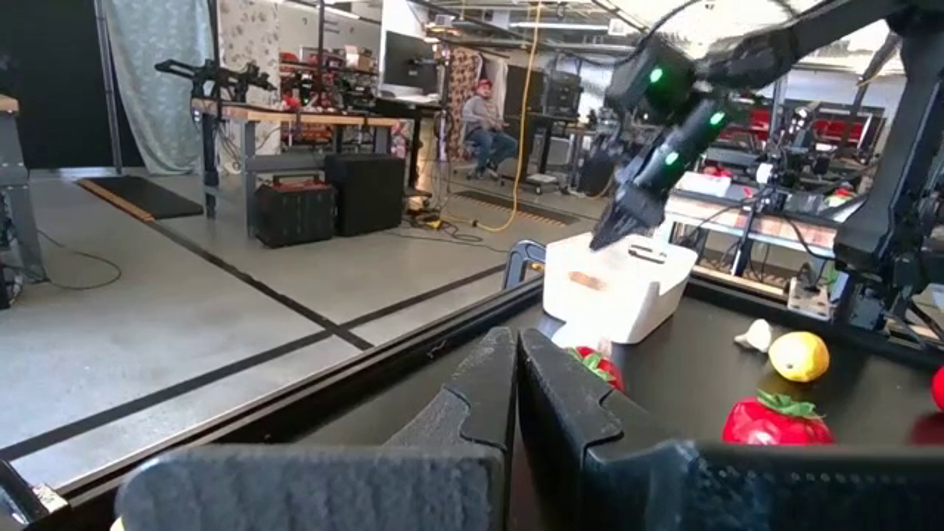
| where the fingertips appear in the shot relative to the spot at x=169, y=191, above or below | below |
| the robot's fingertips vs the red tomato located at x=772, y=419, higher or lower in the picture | higher |
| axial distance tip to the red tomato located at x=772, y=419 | 18cm |
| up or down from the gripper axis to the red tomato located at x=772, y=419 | down |
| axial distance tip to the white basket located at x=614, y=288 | 39cm |
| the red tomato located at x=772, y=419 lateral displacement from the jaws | 19cm to the right |
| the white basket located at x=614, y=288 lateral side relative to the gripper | right |
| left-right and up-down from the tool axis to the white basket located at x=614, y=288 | 14cm to the right, 14cm down |
